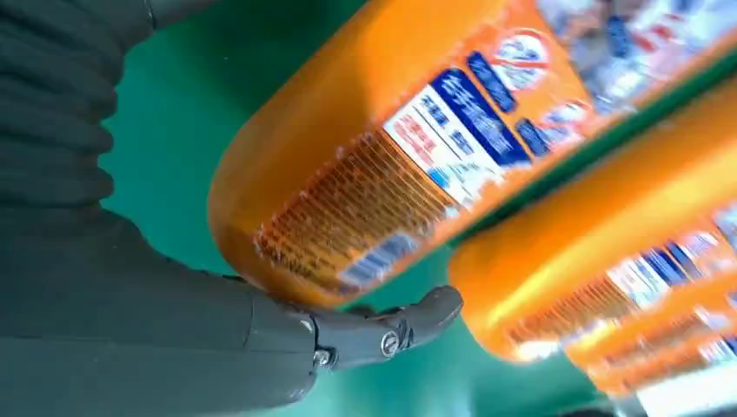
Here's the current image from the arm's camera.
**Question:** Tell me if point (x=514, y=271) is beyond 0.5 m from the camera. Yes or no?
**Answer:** no

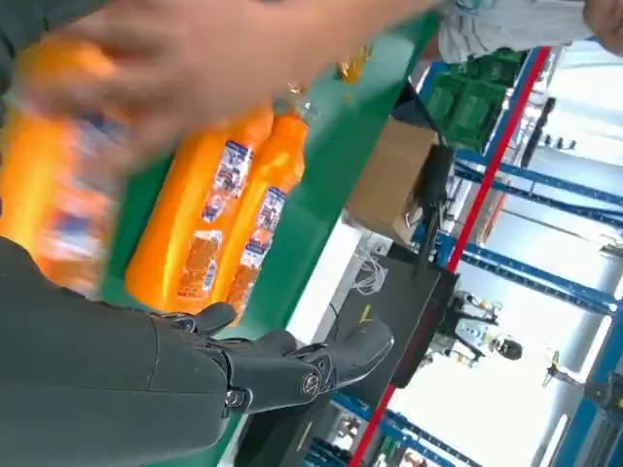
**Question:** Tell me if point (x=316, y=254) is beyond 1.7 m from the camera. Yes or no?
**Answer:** no

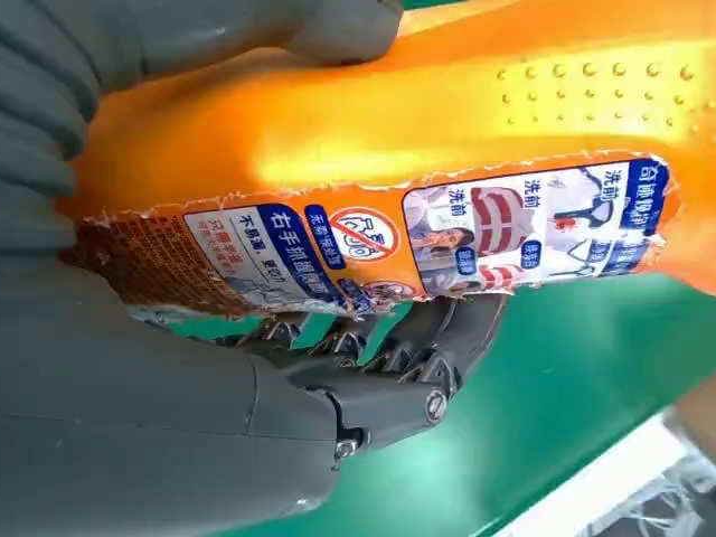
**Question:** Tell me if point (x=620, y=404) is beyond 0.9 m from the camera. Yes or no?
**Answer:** no

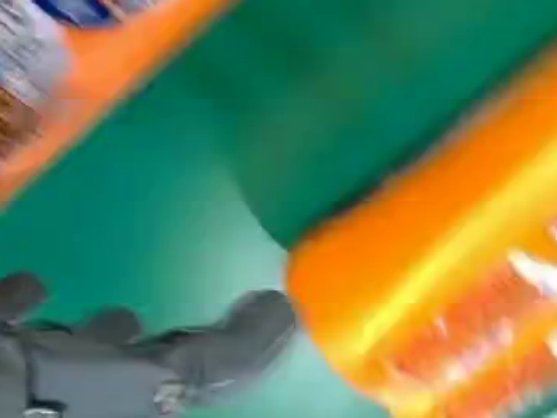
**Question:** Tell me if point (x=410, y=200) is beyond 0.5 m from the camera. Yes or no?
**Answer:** no

